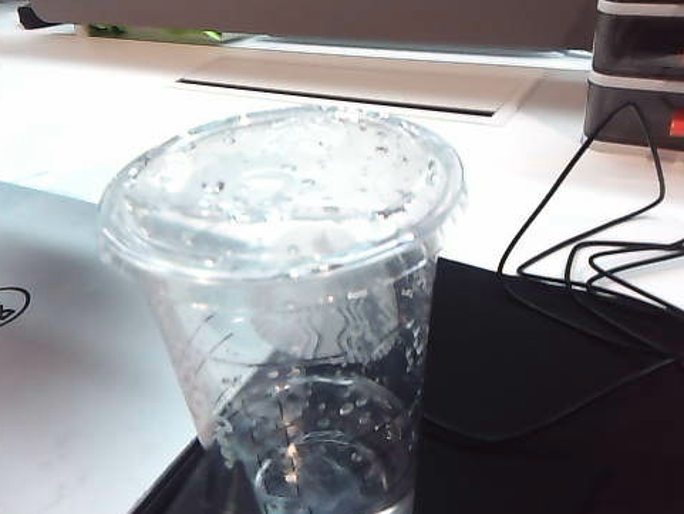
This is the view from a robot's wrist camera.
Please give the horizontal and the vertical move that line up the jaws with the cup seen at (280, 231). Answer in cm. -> Right by 0.7 cm / up by 0.6 cm.
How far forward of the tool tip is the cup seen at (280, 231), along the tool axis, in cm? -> 6.3 cm.
